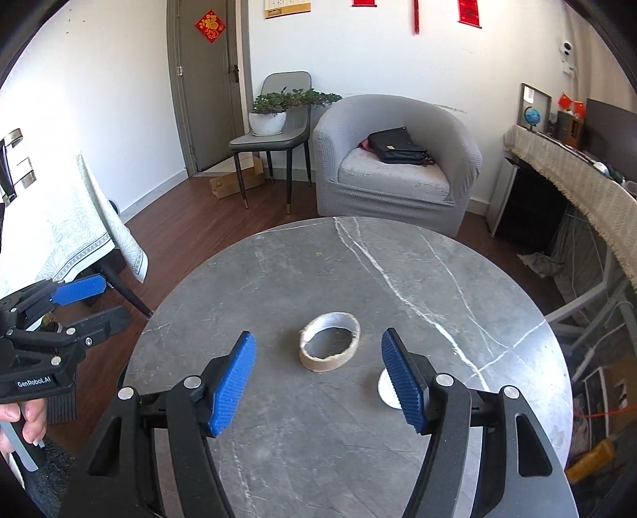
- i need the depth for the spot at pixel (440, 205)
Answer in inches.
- 35.8 in.
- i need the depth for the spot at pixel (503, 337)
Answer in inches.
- 7.9 in.
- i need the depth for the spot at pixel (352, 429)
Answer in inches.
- 6.1 in.
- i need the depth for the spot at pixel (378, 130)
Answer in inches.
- 46.6 in.
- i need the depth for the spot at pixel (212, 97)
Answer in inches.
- 72.9 in.
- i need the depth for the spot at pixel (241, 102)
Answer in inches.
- 87.7 in.
